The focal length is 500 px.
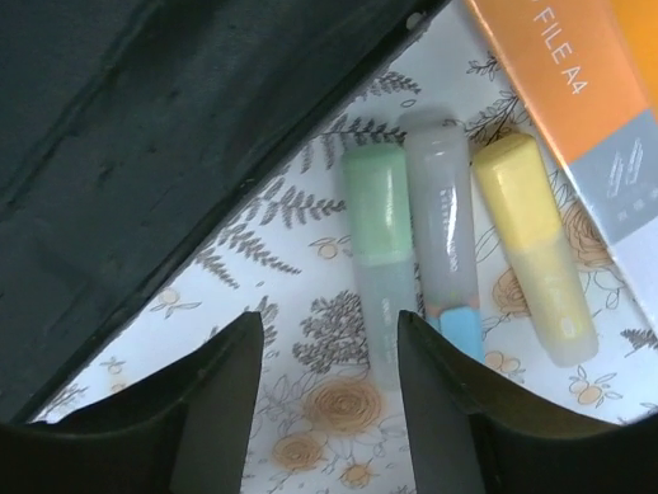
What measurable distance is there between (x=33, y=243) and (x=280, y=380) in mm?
125

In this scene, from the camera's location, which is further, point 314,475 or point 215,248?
point 314,475

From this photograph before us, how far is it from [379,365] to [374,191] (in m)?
0.085

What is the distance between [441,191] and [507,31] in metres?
0.058

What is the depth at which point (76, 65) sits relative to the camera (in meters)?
0.174

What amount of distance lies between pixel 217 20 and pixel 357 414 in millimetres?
192

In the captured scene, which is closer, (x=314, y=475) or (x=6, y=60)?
(x=6, y=60)

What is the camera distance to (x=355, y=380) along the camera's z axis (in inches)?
9.65

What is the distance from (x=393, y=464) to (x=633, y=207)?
180mm

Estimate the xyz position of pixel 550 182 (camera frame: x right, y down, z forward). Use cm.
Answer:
(8.9, -2.6, 20.0)

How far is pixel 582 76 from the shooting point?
0.542 ft

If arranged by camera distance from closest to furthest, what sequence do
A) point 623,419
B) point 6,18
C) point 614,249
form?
point 6,18 → point 614,249 → point 623,419

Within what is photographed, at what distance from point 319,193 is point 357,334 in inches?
2.85

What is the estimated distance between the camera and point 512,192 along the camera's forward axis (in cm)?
18.2

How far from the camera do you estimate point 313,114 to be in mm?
186

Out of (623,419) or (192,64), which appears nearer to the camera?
(192,64)

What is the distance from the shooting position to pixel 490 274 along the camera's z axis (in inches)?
8.64

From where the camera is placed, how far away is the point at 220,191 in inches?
7.82

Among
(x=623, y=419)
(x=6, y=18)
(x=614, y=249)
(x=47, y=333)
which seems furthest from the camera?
(x=623, y=419)

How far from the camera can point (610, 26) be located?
0.521 feet

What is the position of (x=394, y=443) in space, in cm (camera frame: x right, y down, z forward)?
(3.6, 10.7, 26.7)

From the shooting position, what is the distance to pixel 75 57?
6.80 inches

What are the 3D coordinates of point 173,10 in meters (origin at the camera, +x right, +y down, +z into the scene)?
(-0.052, -0.079, 0.167)
